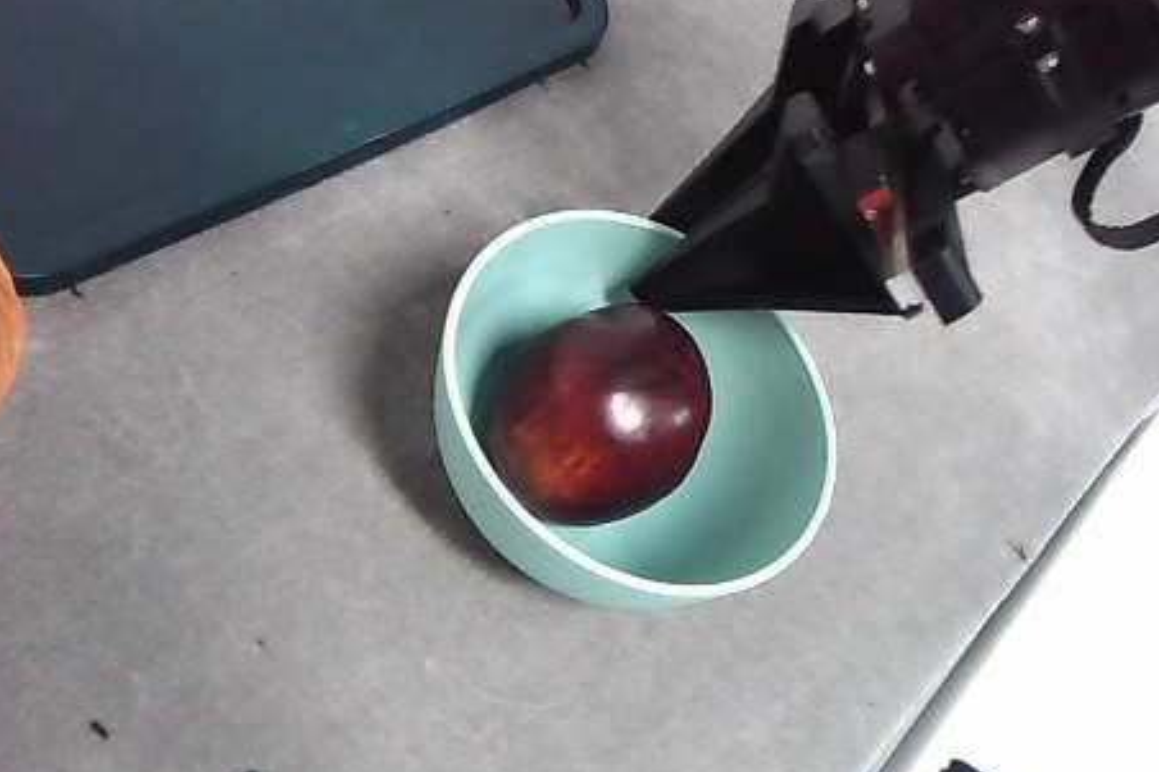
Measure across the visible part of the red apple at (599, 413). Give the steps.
Physical span ≈ 5.6 cm
Edges: (555, 326), (645, 505)
Span in pixels = √((645 − 555)² + (505 − 326)²) = 200 px
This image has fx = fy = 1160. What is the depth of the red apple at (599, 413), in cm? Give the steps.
Distance = focal length × physical span ÷ span in pixels = 1160 × 5.6 ÷ 200 = 32.5 cm
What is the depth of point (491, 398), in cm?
34.0
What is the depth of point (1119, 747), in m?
0.419
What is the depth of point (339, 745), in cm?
30.1
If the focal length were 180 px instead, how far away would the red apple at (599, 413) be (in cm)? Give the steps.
Distance = focal length × physical span ÷ span in pixels = 180 × 5.6 ÷ 200 = 5.0 cm
